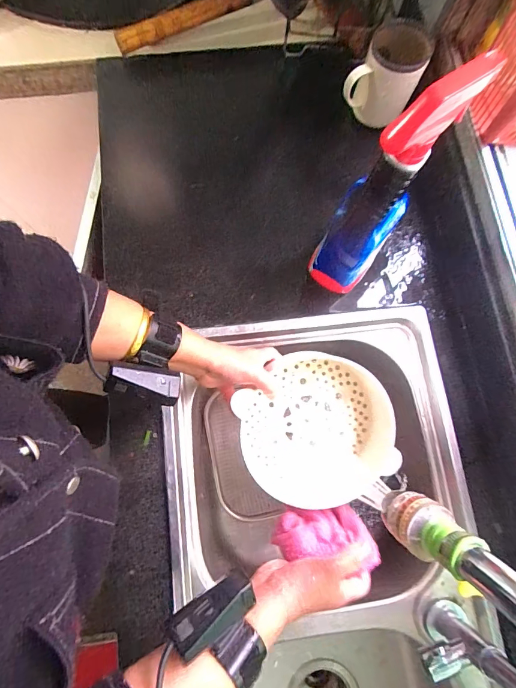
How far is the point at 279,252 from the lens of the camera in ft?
1.748

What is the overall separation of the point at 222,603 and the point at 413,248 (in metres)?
0.517

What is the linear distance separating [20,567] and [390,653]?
59.3 centimetres

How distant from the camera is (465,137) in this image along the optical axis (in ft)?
1.590

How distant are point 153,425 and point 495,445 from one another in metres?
0.478

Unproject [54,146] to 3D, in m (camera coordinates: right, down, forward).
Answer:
(-0.444, -0.431, 0.762)

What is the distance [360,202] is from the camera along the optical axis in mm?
374

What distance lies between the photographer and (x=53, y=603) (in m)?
0.199

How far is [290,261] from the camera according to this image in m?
0.528

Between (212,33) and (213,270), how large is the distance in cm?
42.8

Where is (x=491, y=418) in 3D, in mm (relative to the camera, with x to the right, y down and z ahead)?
(334, 108, 505)

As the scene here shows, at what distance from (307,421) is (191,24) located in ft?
2.188

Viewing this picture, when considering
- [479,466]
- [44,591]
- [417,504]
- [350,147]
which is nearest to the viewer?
[44,591]

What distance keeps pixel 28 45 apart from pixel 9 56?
42mm

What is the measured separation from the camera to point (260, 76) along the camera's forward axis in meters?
0.650

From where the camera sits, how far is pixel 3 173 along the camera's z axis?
31.19 inches

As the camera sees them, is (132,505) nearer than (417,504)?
No

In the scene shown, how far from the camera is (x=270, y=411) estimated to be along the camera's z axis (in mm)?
479

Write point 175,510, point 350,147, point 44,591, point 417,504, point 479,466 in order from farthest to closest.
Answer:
point 350,147, point 479,466, point 175,510, point 417,504, point 44,591

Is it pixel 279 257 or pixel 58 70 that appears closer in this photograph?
pixel 279 257

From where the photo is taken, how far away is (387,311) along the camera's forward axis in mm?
507

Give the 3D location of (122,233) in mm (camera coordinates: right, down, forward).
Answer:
(-210, -171, 538)

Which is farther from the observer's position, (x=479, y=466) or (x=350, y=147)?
(x=350, y=147)
